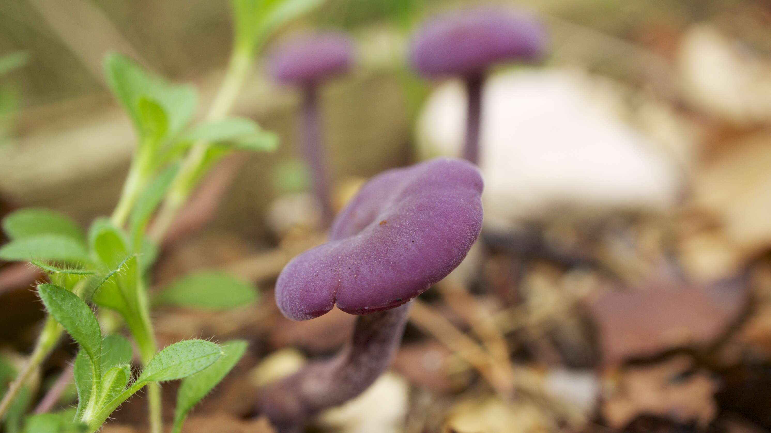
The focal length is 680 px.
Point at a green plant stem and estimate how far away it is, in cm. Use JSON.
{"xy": [202, 147], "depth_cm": 10.0}
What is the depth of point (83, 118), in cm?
14.2
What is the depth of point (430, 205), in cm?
6.5
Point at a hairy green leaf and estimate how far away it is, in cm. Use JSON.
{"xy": [209, 291], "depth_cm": 9.1}
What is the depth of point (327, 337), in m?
0.101
